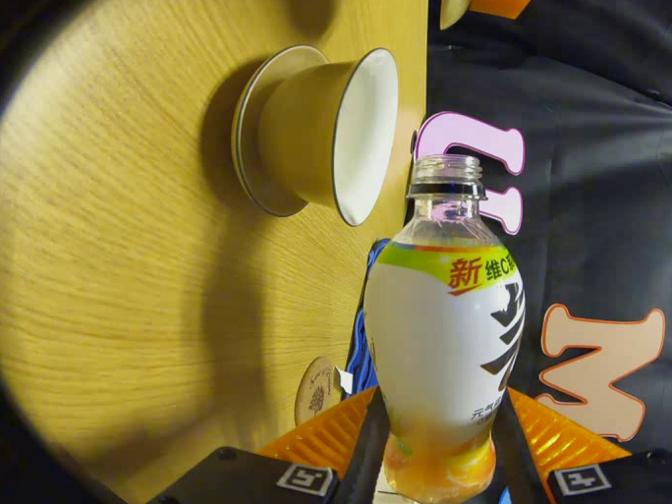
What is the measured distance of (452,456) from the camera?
0.089 m

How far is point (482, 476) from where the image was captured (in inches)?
3.61

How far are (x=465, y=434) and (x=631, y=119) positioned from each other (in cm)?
89.0

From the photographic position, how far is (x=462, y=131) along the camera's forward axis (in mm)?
637

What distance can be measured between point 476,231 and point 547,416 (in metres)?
0.081

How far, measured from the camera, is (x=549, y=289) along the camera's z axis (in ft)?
1.647

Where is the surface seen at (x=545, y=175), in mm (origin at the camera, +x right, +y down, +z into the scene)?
(466, -208, 585)

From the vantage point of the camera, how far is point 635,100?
44.1 centimetres

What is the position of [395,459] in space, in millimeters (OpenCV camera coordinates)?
(16, 100, 107)

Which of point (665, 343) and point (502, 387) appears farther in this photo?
point (665, 343)

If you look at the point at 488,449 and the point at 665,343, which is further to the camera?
the point at 665,343

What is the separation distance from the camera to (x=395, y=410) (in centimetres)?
9.8

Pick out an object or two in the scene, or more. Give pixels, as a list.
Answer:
- teacup (325, 138)
- water bottle (443, 334)
- coaster (315, 388)

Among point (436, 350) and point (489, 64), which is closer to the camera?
point (436, 350)

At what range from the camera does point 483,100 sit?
617 mm

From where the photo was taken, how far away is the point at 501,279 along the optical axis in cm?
7.8

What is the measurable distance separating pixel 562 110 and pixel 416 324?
0.792 m

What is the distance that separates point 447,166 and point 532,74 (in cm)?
78.1
